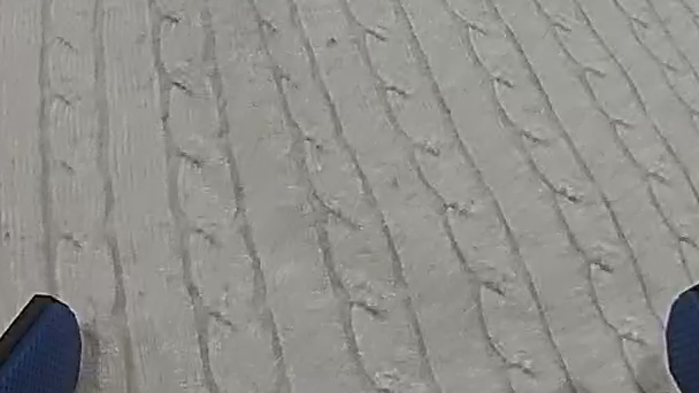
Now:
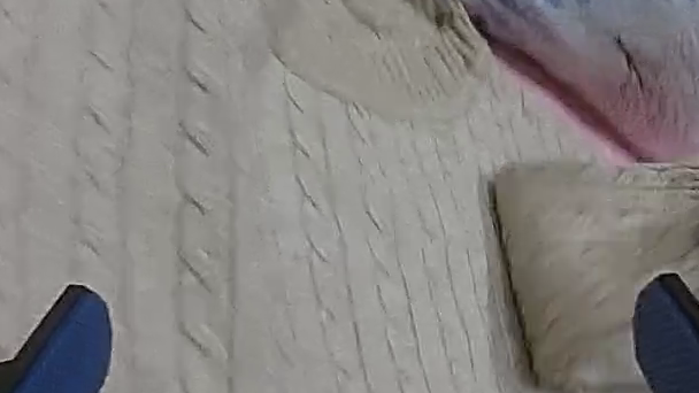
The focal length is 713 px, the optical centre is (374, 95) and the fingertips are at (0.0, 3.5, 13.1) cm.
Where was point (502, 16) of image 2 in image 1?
out of view
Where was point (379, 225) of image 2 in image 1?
out of view
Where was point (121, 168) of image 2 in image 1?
[99, 21]
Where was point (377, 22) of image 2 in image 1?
out of view
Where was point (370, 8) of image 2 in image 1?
out of view
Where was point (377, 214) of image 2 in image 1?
out of view
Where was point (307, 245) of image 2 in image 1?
[349, 24]
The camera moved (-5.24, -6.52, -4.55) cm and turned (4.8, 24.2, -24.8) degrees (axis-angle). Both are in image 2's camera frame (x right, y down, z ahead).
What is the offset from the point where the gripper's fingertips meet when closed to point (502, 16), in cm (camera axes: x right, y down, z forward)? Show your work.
Match in image 1: out of view, so can't triangulate
Depth ≈ 37.6 cm
Right of the camera ≈ 6.9 cm
Down from the camera ≈ -4.2 cm
Offset = (right, down, depth) - fingertips = (6.9, -4.2, 37.6) - (0.0, 3.5, 13.1) = (6.9, -7.7, 24.5) cm
Between the fingers? no
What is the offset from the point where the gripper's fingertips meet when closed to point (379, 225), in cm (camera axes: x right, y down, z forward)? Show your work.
Match in image 1: out of view, so can't triangulate
Depth ≈ 24.1 cm
Right of the camera = (x - centre x) * depth / focal length = (379 - 374) * 24.1 / 713 = 0.2 cm
Down from the camera = (y - centre y) * depth / focal length = (225 - 95) * 24.1 / 713 = 4.4 cm
Offset = (right, down, depth) - fingertips = (0.2, 4.4, 24.1) - (0.0, 3.5, 13.1) = (0.2, 0.9, 11.0) cm
Between the fingers? no
